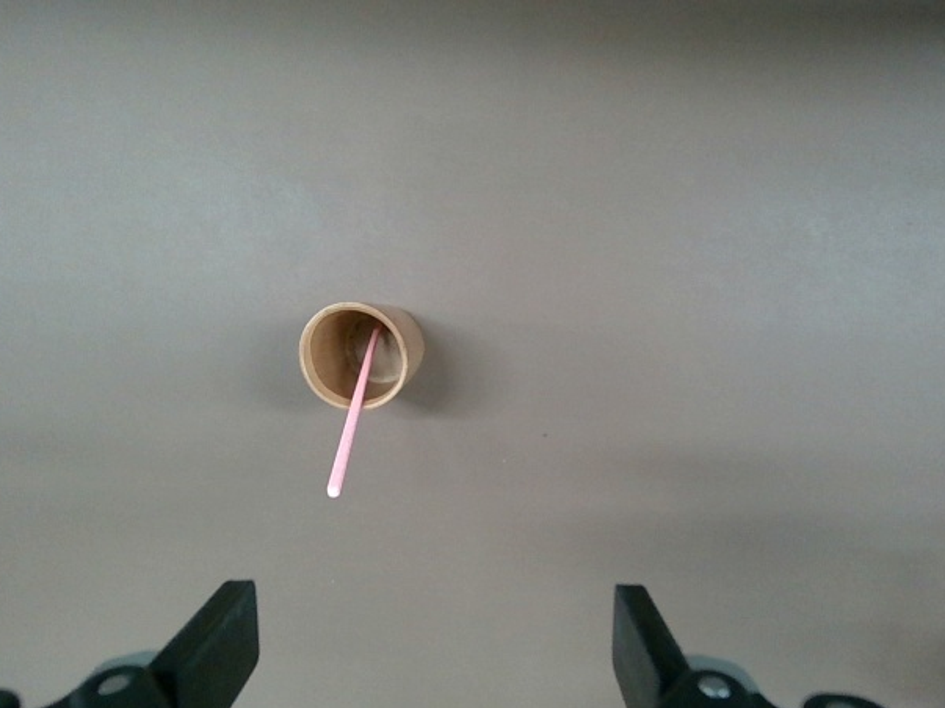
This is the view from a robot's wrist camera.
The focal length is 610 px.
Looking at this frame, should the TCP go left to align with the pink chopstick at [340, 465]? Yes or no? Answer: yes
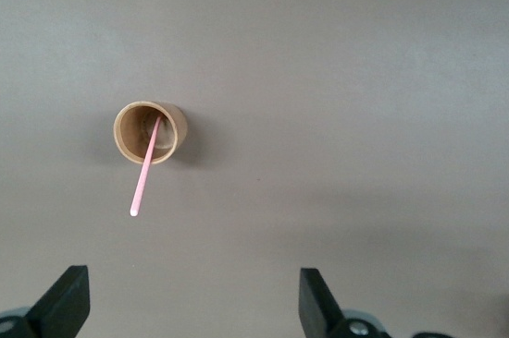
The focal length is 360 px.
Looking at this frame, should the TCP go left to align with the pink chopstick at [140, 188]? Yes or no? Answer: yes
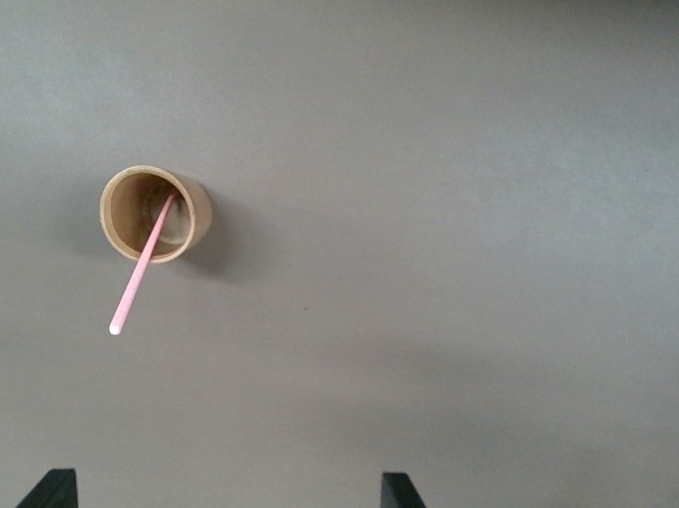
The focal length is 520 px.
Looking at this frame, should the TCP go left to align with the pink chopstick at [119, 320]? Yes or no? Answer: yes
